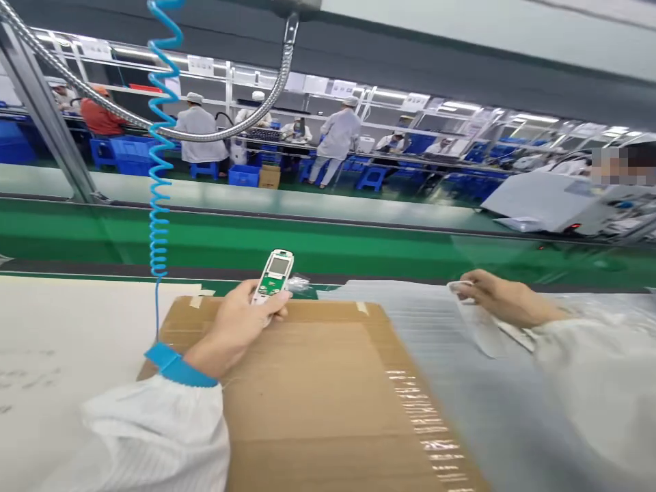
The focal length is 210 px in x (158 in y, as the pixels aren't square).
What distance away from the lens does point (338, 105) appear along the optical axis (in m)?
3.215

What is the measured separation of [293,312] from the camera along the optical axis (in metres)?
0.356

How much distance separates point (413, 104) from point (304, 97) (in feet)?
5.531

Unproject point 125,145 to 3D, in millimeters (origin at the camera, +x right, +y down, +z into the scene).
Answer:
(-2803, -1889, 2354)

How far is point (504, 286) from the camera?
0.385m

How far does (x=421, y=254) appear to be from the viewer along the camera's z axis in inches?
59.19

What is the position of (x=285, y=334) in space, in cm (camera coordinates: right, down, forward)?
(-6.4, 17.2, 30.8)

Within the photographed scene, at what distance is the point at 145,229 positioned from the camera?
652mm

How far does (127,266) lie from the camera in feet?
1.840

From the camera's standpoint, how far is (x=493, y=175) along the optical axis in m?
6.878

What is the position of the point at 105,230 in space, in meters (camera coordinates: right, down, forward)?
(-0.764, -0.070, 0.573)

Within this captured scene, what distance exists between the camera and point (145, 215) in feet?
2.026

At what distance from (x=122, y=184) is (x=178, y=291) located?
175.9cm

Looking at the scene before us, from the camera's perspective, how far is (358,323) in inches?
14.80
